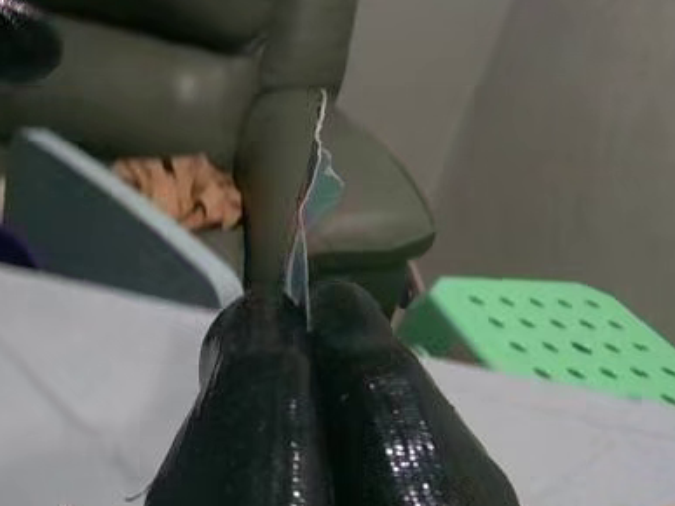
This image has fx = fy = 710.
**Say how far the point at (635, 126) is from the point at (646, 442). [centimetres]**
78 cm

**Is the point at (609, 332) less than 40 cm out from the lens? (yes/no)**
no

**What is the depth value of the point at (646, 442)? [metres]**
0.38 m

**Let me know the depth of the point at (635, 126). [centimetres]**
106 cm

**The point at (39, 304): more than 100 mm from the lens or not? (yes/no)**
yes

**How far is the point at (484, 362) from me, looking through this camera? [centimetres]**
72 cm

